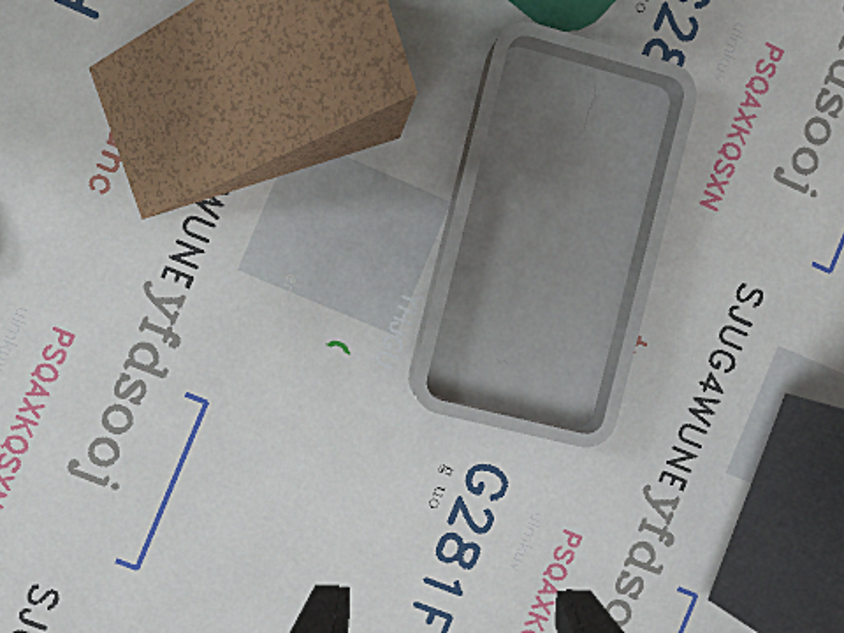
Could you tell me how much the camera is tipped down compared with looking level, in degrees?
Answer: Around 83°
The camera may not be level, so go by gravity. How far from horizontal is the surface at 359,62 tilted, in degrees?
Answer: Around 30°
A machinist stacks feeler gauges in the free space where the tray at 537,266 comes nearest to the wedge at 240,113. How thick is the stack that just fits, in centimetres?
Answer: Around 2 centimetres
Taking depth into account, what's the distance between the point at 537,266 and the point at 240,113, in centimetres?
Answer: Around 9 centimetres
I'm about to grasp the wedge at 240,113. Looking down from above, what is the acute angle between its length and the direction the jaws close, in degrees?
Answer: Around 19°
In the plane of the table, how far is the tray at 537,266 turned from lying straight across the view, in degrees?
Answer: Around 76°
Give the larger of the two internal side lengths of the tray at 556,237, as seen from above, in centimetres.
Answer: Around 10 centimetres
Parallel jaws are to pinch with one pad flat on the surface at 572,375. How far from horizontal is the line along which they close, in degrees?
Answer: Around 90°
